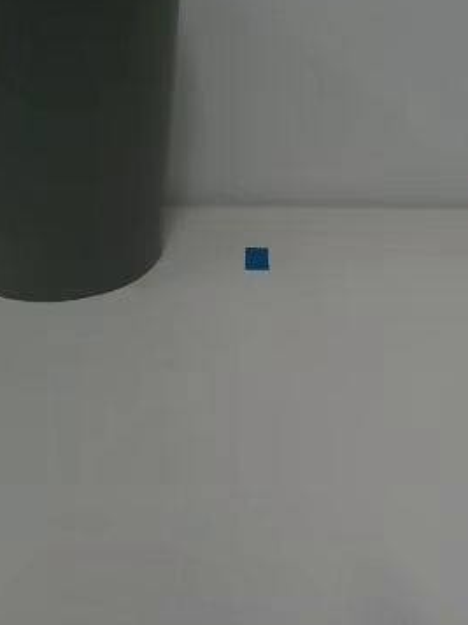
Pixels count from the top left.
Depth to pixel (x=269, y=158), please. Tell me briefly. Around 63.1 cm.
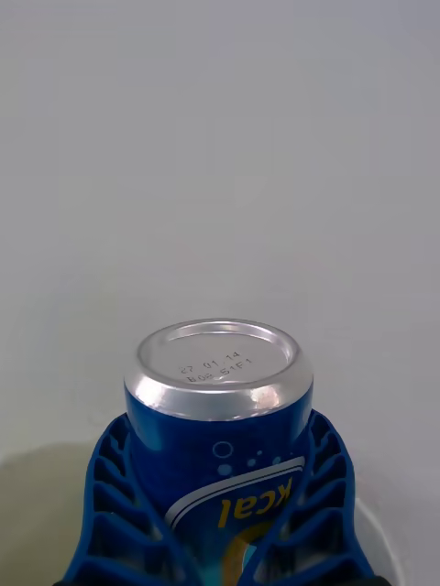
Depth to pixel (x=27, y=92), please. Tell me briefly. Around 34.4 cm.
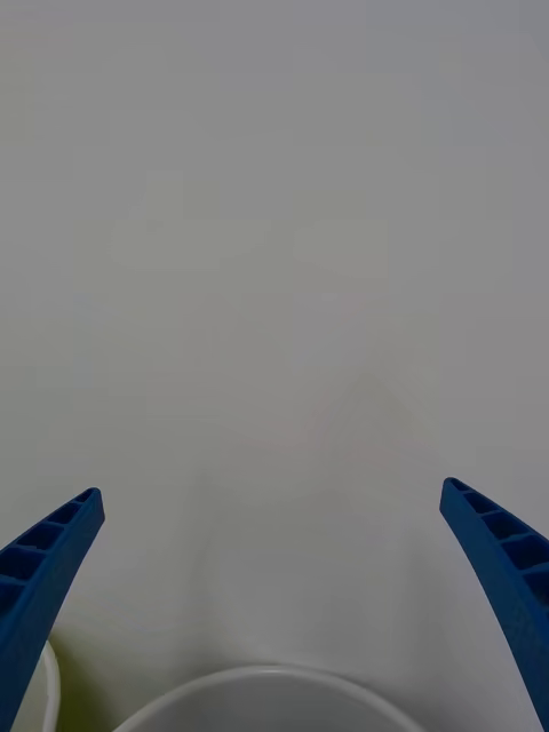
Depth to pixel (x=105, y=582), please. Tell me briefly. Around 27.5 cm.
